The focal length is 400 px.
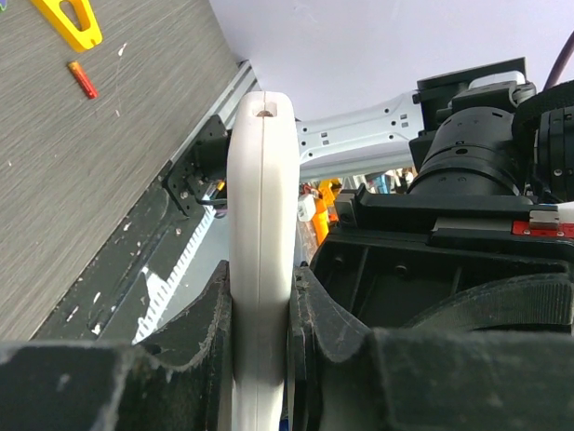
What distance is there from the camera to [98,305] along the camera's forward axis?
1.436 feet

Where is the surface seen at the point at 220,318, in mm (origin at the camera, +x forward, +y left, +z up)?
(89, 15, -23)

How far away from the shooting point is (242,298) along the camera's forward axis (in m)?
0.104

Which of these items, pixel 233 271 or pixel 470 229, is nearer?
pixel 233 271

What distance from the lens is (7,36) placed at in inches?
14.76

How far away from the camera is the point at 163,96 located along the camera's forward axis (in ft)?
1.901

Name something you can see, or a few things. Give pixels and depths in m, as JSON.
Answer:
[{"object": "red-orange battery", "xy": [83, 79], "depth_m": 0.443}, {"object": "remote control", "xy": [262, 177], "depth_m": 0.088}]

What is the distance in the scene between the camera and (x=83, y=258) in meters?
0.429

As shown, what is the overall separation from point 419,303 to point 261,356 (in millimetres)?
82

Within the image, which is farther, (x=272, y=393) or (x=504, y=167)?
(x=504, y=167)

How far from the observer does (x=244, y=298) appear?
10.4 cm

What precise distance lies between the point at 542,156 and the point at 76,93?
44.9 cm

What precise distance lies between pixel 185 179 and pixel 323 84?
1.325ft

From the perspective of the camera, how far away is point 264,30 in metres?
0.792

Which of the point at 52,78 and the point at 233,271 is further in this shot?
the point at 52,78

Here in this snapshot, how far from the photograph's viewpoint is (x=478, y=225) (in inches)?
6.34

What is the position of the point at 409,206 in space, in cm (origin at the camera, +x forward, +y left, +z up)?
(17.7, -5.4, 0.4)

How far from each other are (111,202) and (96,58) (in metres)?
0.175
